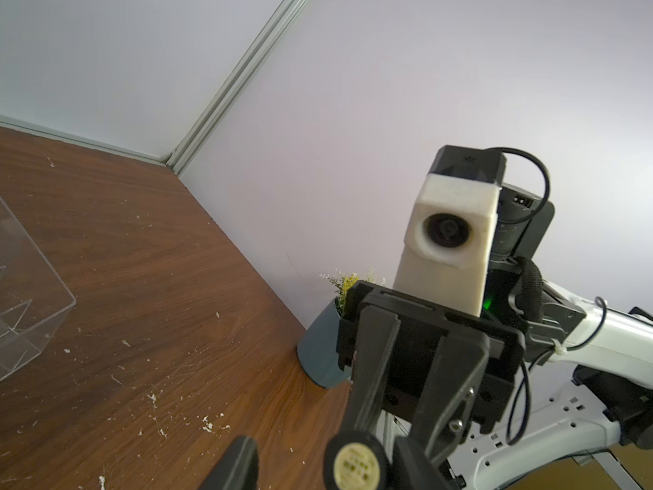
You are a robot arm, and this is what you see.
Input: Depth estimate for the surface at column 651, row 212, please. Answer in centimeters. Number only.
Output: 57.0
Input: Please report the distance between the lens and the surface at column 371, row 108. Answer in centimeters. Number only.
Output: 67.1
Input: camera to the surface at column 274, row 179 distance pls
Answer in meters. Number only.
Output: 0.727
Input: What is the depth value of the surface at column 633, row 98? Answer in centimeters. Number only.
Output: 56.8
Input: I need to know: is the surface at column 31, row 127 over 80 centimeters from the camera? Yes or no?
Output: No.
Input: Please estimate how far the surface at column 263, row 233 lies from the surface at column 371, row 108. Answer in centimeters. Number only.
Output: 34.7
